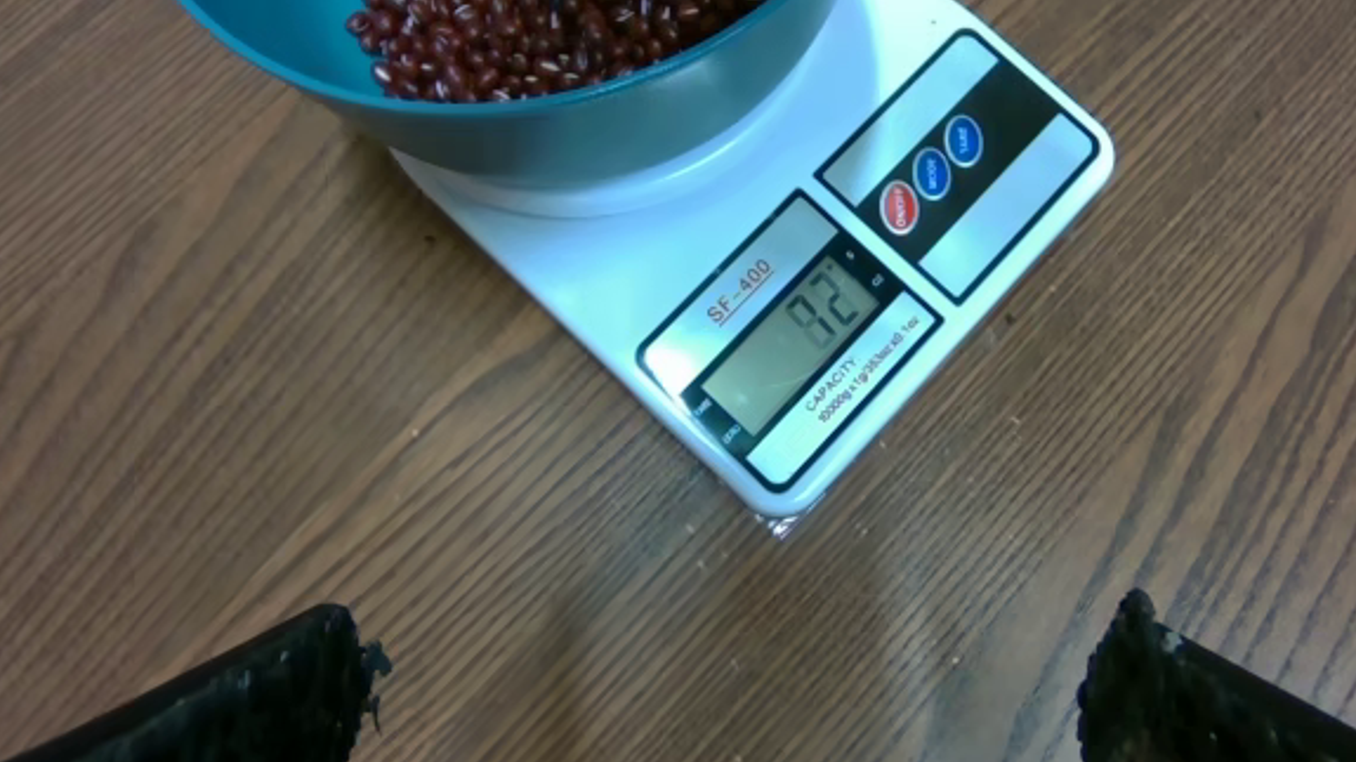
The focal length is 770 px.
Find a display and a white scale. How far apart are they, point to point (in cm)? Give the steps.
Display: at (824, 307), depth ~ 21.2 cm
White scale: at (772, 274), depth ~ 21.3 cm
Gap across the image ~ 1.7 cm
Depth gap = 21.3 - 21.2 = 0.1 cm
Total distance = sqrt(gap across the image**2 + depth gap**2) = sqrt(1.7**2 + 0.1**2) = 1.7 cm
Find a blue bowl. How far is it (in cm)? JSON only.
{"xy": [574, 138], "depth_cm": 15.6}
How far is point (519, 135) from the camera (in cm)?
15.0
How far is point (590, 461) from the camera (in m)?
0.222
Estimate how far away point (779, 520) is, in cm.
21.5
